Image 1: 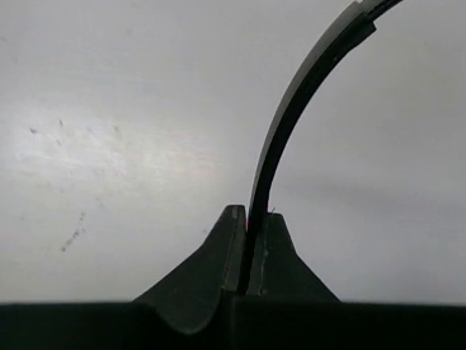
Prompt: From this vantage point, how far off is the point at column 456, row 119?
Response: 0.511 m

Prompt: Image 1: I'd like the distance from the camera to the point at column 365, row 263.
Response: 0.495 m

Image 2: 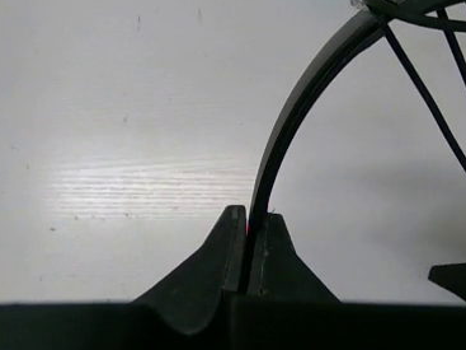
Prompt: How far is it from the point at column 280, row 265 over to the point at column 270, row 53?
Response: 0.445 m

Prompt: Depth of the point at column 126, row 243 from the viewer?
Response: 0.511 m

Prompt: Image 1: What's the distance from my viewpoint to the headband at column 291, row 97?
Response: 0.114 m

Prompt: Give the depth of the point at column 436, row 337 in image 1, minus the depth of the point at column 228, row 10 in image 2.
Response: -0.491 m

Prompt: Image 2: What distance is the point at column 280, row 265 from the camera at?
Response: 0.098 m

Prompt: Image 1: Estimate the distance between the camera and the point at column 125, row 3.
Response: 0.495 m

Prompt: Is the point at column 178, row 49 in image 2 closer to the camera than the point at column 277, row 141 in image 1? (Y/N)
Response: N

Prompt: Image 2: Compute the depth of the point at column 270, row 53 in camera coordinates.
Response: 0.518 m

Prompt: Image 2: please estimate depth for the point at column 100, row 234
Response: 0.512 m

